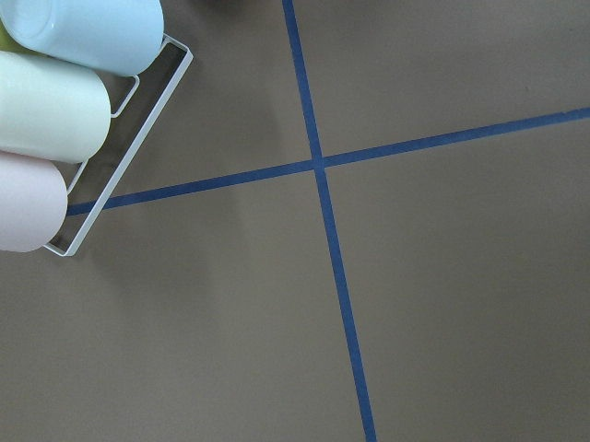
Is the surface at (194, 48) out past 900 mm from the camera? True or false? False.
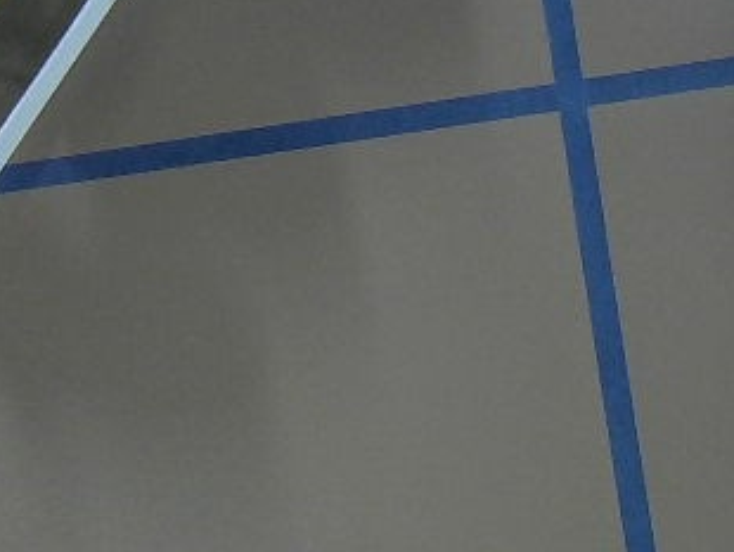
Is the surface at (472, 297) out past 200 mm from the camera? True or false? True.
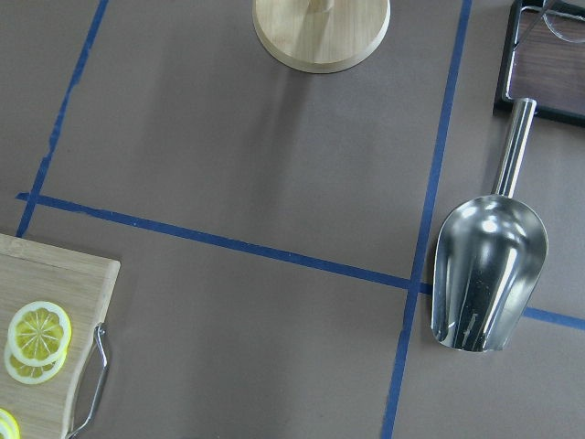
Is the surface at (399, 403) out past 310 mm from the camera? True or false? True.
